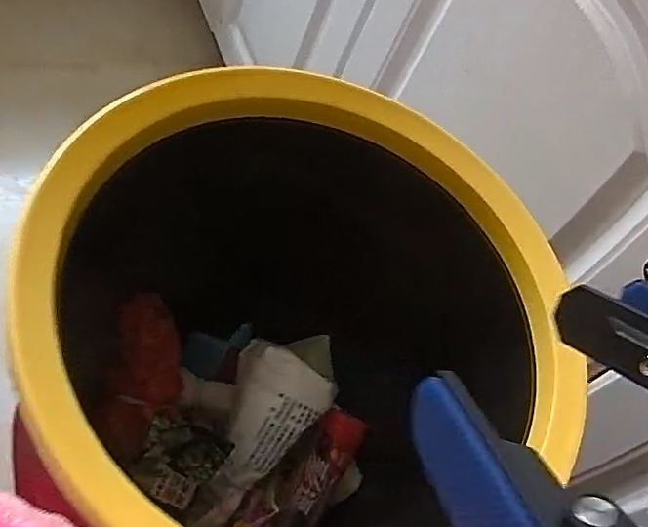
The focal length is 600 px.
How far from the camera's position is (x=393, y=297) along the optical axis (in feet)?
1.274

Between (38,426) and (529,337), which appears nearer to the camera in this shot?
(38,426)

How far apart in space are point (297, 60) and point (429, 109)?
0.270m

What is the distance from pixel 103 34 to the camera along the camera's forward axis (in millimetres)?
1044

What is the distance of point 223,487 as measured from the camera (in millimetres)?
365

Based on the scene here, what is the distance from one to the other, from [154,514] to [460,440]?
0.389ft

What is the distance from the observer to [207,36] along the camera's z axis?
112.8 centimetres

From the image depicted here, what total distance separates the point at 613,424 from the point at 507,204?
6.52 inches

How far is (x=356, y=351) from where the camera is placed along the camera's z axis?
44.0cm

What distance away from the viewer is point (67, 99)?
0.929 meters

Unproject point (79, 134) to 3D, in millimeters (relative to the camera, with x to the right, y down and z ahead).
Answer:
(-106, -57, 244)

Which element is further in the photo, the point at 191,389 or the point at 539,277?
the point at 191,389

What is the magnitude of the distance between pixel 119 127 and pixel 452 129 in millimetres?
299

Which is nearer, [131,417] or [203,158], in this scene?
[203,158]

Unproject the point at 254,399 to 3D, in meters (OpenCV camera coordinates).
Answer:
(-0.041, 0.083, 0.359)

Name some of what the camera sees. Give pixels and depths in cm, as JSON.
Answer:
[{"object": "green wrapper", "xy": [182, 461], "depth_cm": 33.8}]

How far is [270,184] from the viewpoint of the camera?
34.9 centimetres

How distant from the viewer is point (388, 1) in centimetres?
52.6
